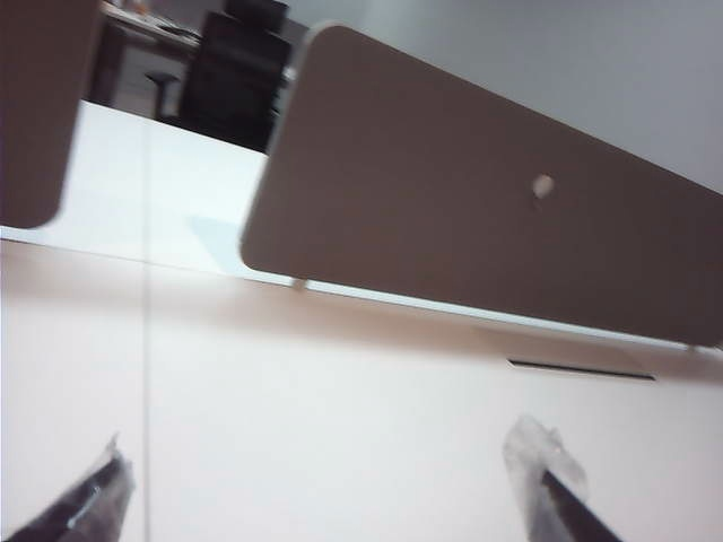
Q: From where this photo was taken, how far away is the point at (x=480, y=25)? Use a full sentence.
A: From the lens, the point at (x=480, y=25) is about 253.2 centimetres away.
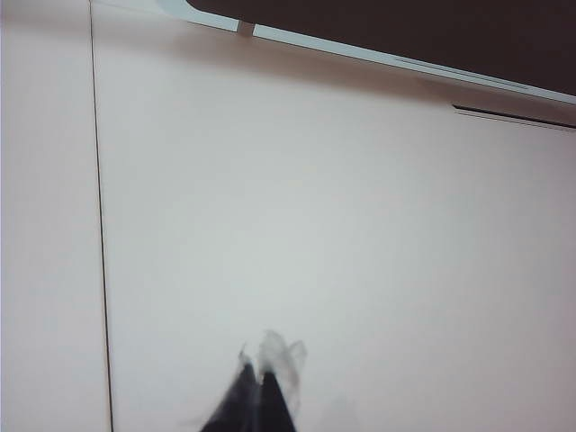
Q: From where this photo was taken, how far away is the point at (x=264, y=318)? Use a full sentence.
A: From the lens, the point at (x=264, y=318) is about 24.2 centimetres away.
